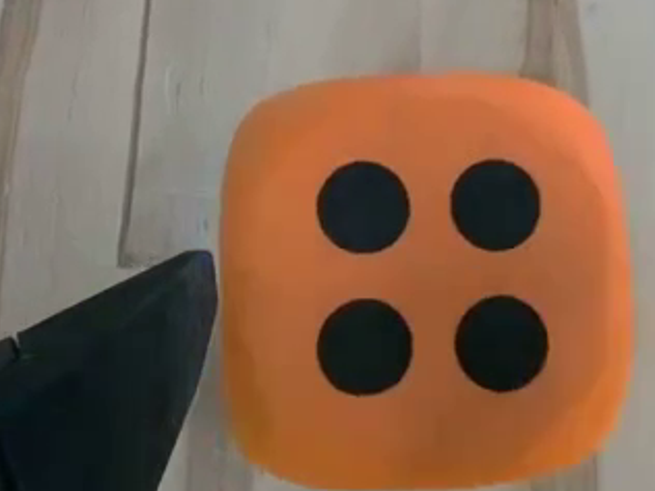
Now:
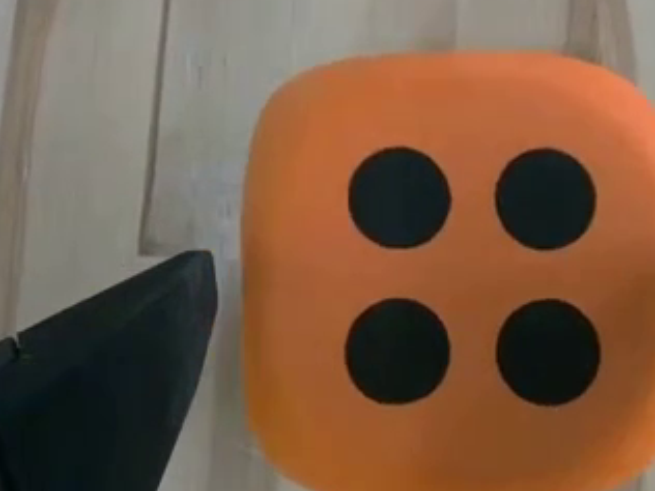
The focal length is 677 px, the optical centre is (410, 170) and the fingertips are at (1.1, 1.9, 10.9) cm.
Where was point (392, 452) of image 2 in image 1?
[364, 440]
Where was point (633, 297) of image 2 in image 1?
[576, 292]
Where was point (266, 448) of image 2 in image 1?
[243, 445]
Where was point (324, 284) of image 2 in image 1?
[297, 288]
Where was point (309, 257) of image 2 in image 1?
[283, 263]
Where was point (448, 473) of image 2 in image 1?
[416, 457]
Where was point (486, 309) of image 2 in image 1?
[445, 306]
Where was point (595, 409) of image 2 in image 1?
[546, 394]
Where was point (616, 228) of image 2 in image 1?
[559, 231]
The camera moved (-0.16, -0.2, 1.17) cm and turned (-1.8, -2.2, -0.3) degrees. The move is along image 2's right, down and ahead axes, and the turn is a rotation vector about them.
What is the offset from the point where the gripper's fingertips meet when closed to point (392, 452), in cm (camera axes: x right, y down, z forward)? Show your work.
In image 1: (364, 440)
Lens distortion: small
Without the rotation = (364, 440) rotated by (1.8, 2.2, 0.3) degrees = (389, 415)
Disparity in y = 415 - 452 = -37 px
Pixels from centre = 415 - 170 = 245 px
Depth = (focal length * move down - pixels from centre * move ahead) / disparity = (677 * (-0.2) - 245 * 1.17) / (-37) = (-135.4 - 286.65) / (-37) = -422.05 / (-37) = 11.4 cm
Right of the camera = (x - centre x) * depth / focal length = (392 - 410) * 11.4 / 677 = -0.3 cm
Down from the camera = (y - centre y) * depth / focal length = (452 - 170) * 11.4 / 677 = 4.7 cm
From the fingertips = (right, down, depth) - fingertips = (-0.3, 4.7, 11.4) - (1.1, 1.9, 10.9) = (-1.4, 2.8, 0.5) cm
Would the fingertips close on that exact spot? no
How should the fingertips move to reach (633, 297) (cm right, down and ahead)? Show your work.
In image 1: (576, 292)
Lens distortion: small
Without the rotation = (576, 292) rotated by (1.8, 2.2, 0.3) degrees = (602, 272)
Disparity in x = 602 - 633 = -31 px
Pixels from centre = 602 - 410 = 192 px
Depth = (focal length * move right - pixels from centre * move ahead) / disparity = (677 * (-0.16) - 192 * 1.17) / (-31) = (-108.32 - 224.64) / (-31) = -332.96 / (-31) = 10.7 cm
Right of the camera = (x - centre x) * depth / focal length = (633 - 410) * 10.7 / 677 = 3.5 cm
Down from the camera = (y - centre y) * depth / focal length = (297 - 170) * 10.7 / 677 = 2.0 cm
From the fingertips = (right, down, depth) - fingertips = (3.5, 2.0, 10.7) - (1.1, 1.9, 10.9) = (2.4, 0.1, -0.2) cm
Would the fingertips close on that exact spot? maybe
